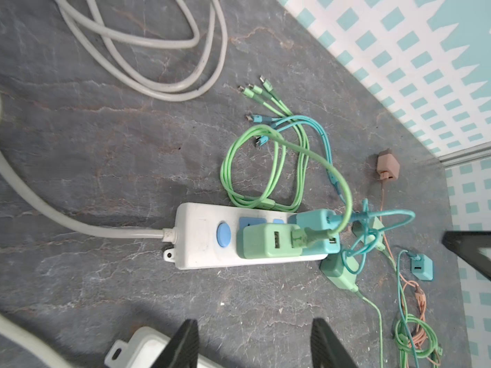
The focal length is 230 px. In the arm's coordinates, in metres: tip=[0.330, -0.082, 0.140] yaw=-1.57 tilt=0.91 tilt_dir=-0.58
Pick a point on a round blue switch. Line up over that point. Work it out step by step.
Round blue switch: at (224, 232)
Going straight down, the gripper lands at: (160, 299)
Error right in the picture ≈ 0.042 m
Error up in the picture ≈ 0.053 m
Picture right, in the arm's axes = (cos(yaw), sin(yaw)) = (cos(-1.57), sin(-1.57)) = (0.001, -1.000)
Picture up, in the arm's axes = (-sin(yaw), cos(yaw)) = (1.000, 0.001)
Move = error right * picture right + error up * picture up = 0.042 * (0.001, -1.000) + 0.053 * (1.000, 0.001) = (0.053, -0.042) m
Goal = tip + move = (0.330, -0.082) + (0.053, -0.042) = (0.383, -0.124) m
Length of the move = sqrt(0.053^2 + (-0.042)^2) = 0.068 m
Already lined up (within 0.02 m)? 0.068 >= 0.02, so no
